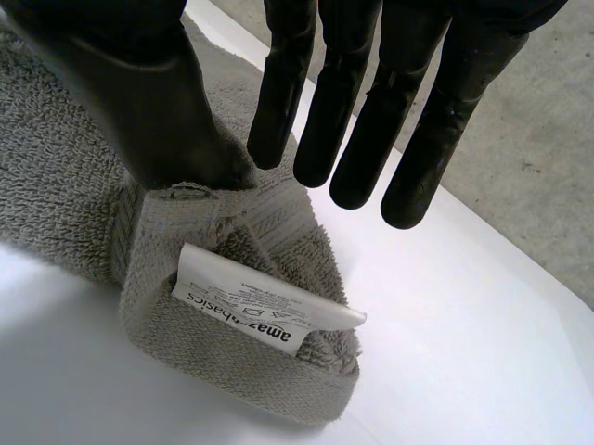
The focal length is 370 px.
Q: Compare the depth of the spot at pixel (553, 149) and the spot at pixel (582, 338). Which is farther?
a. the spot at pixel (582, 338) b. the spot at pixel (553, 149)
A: b. the spot at pixel (553, 149)
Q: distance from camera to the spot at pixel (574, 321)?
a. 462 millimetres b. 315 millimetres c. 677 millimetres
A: a. 462 millimetres
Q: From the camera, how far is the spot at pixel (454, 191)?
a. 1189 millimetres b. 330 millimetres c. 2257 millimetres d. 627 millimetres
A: d. 627 millimetres
